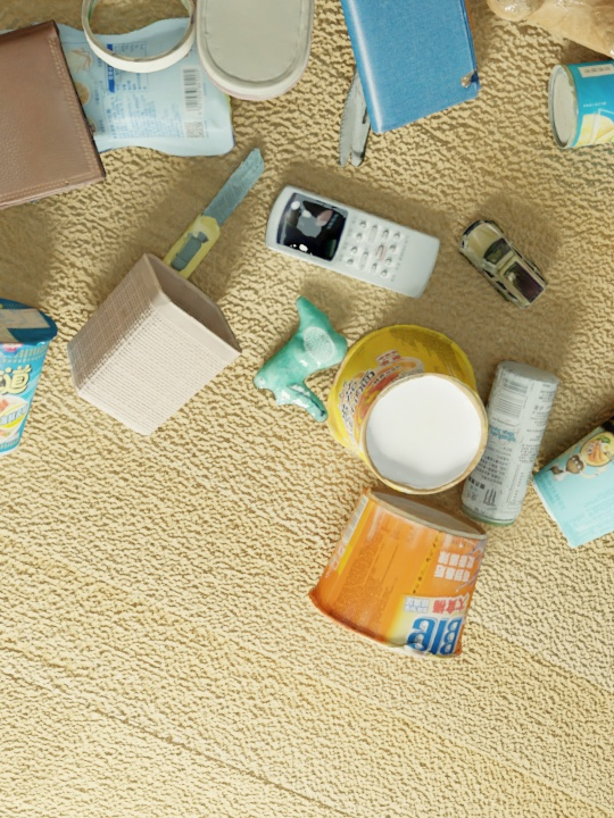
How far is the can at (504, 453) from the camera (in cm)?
96.5
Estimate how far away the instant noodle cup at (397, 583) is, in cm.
94.1
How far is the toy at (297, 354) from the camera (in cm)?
92.1
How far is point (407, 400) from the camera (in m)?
0.859
